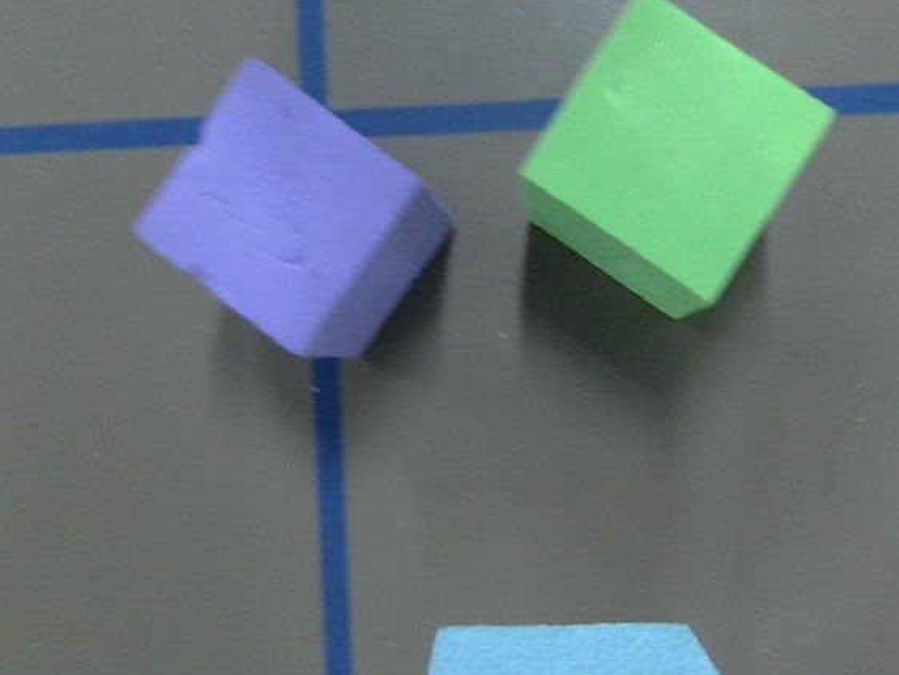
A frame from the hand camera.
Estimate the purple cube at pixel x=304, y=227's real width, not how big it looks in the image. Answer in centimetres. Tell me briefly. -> Roughly 7.5 cm.
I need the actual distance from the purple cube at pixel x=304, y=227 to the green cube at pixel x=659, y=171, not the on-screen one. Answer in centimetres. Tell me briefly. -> Looks like 9.7 cm.
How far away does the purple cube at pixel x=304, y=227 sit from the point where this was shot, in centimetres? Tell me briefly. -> Looks like 20.2 cm.
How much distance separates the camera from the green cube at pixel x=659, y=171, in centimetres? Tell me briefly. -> Close to 19.5 cm.
